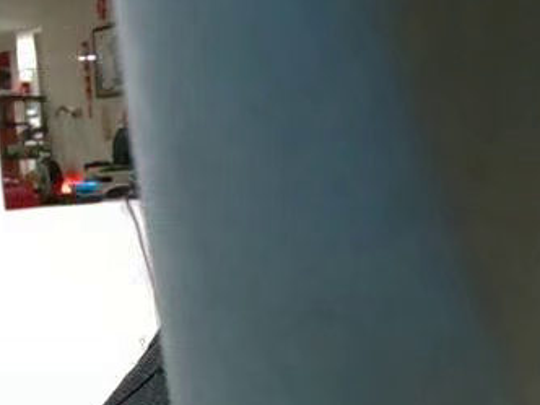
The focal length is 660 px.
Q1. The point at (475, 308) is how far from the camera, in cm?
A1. Its depth is about 5 cm.

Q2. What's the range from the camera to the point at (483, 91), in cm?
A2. Close to 5 cm.

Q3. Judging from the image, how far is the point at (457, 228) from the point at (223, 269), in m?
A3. I get 0.02 m.

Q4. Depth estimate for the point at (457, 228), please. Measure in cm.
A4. 5 cm, roughly.

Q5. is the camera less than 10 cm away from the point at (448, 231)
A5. Yes

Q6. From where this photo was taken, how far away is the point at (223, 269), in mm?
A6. 54 mm or so.

